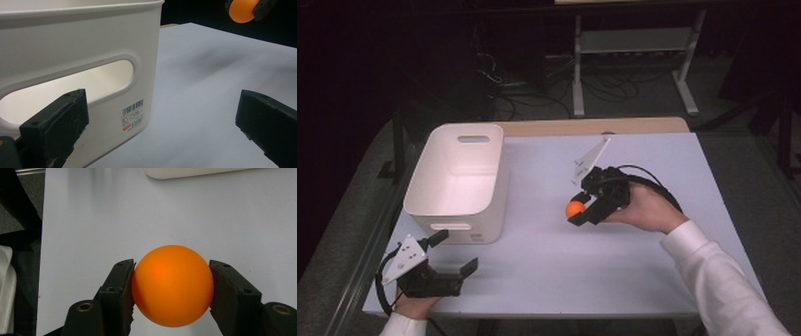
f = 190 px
**Question:** is point x=81, y=204 nearer to camera compared to point x=107, y=303
Yes or no?
**Answer:** No.

**Question:** need distance point x=279, y=241 to point x=28, y=315
(in cm)
**Answer:** 40.7

**Question:** What's the distance from my viewpoint to the orange ball @ x=172, y=286? (in cm)
**Answer:** 7.5

**Question:** Need to know how much deeper point x=28, y=315 is than point x=171, y=290. (in cm)
**Answer:** 26.0

**Question:** Estimate the distance that separates point x=32, y=205 and the orange ball @ x=172, y=286. (in cm)
**Answer:** 53.2

**Question:** Tell me how far into the scene point x=89, y=210 sits, measured from the camera. (in cm)
**Answer:** 27.1

